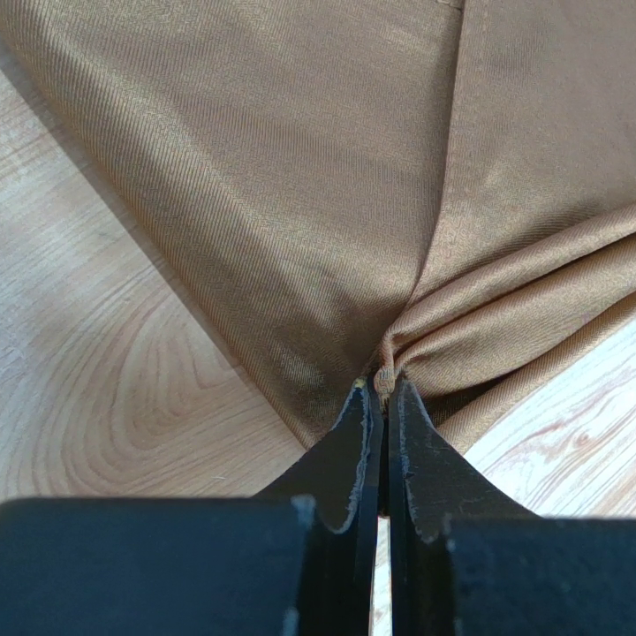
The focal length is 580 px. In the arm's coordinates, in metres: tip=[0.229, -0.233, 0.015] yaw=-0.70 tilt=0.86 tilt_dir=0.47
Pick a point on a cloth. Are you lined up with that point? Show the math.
Cloth: pixel (426, 177)
Going straight down, the gripper lands at: (371, 388)
Gap right in the picture ≈ 0.013 m
Gap up in the picture ≈ 0.057 m
Picture right, in the arm's axes = (cos(yaw), sin(yaw)) = (cos(-0.70), sin(-0.70)) = (0.765, -0.644)
Picture up, in the arm's axes = (-sin(yaw), cos(yaw)) = (0.644, 0.765)
Move = gap right × picture right + gap up × picture up = 0.013 × (0.765, -0.644) + 0.057 × (0.644, 0.765) = (0.047, 0.035) m
Target = tip + move = (0.229, -0.233) + (0.047, 0.035) = (0.276, -0.198) m
Length of the move = √(0.047² + 0.035²) = 0.059 m
Lined up (within 0.02 m)? 0.059 ≥ 0.02, so no
